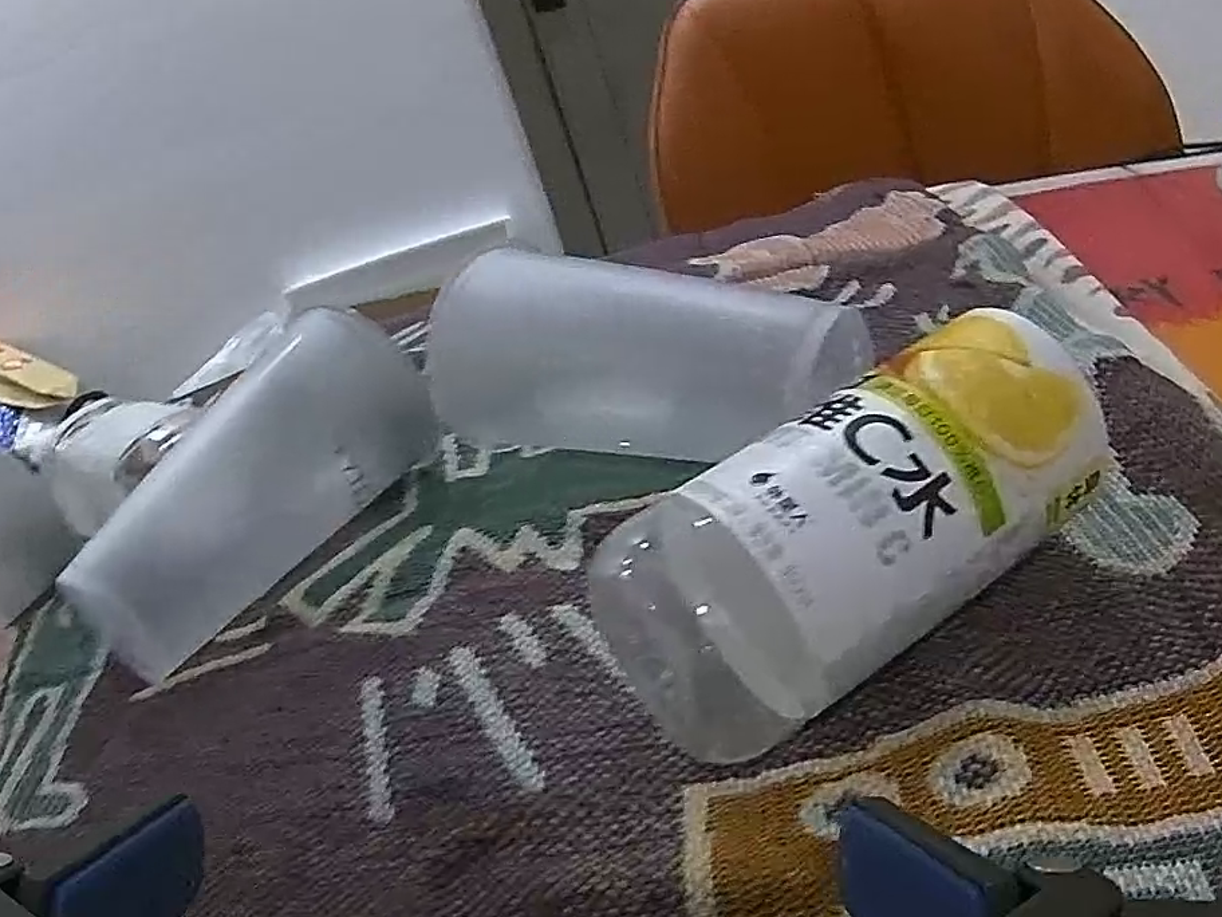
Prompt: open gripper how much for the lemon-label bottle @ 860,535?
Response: 5.7 centimeters

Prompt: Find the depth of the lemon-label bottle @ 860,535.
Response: 19.9 centimeters

